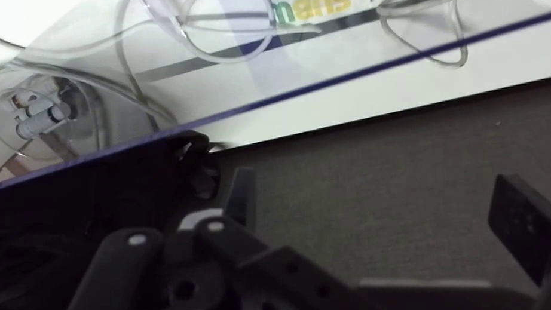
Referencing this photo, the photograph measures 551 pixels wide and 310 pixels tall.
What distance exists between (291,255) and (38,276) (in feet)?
1.460

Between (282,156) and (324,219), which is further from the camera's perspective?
(282,156)

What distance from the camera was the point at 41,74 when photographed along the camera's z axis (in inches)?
23.07

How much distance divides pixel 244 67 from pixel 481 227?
1.219 ft

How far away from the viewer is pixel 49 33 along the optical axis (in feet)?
1.972

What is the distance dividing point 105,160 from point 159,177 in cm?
8.1

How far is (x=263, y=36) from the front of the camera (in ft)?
1.899

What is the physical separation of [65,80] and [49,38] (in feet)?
0.237

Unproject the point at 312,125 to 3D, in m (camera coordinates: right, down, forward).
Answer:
(0.059, -0.048, 0.696)

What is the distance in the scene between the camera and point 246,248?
106mm

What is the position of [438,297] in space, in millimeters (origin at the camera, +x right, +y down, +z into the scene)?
(35, 30, 93)

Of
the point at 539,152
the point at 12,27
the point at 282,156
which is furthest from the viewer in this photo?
the point at 282,156

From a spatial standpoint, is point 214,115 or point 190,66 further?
point 214,115

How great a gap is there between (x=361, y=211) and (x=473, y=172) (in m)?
0.155

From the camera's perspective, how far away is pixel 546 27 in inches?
21.81

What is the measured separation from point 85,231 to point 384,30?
45.2cm

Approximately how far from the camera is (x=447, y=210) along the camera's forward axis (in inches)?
21.55

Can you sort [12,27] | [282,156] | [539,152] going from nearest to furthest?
1. [539,152]
2. [12,27]
3. [282,156]

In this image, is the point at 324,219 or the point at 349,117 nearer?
the point at 324,219

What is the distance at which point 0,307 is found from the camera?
43.1cm

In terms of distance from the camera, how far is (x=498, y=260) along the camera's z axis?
19.08 inches

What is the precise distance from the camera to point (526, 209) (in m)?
0.135

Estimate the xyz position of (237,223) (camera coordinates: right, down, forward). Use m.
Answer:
(-0.010, 0.019, 0.120)
